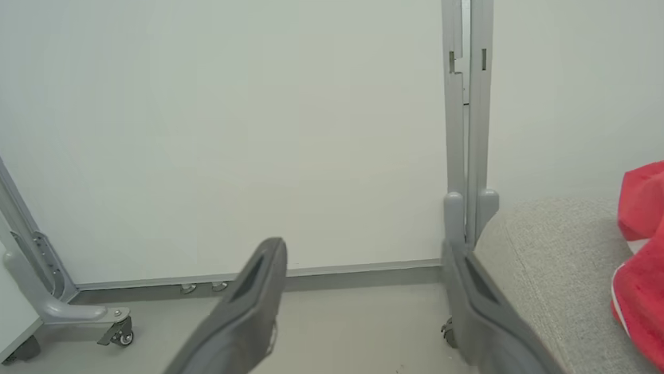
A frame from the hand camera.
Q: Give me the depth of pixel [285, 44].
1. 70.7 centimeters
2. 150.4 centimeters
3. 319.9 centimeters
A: 1.
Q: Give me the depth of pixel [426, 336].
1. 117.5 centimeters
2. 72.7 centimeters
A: 2.
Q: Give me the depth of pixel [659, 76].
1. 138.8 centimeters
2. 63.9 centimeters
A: 2.
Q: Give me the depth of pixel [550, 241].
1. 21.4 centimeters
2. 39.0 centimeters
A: 2.
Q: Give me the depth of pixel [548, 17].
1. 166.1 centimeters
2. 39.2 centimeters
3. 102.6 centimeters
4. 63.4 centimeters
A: 4.
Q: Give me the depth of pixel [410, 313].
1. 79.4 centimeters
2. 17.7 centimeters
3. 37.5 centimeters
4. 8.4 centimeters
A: 1.
